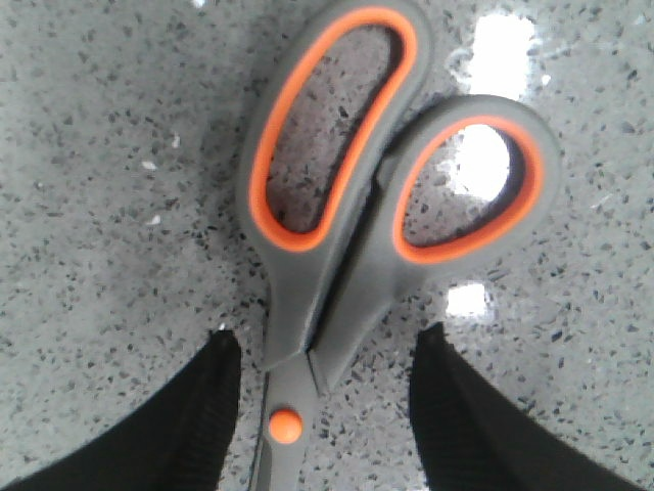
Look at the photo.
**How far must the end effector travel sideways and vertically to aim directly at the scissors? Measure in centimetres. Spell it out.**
Right: zero centimetres, then up: one centimetre

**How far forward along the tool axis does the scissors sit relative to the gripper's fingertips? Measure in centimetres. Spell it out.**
Three centimetres

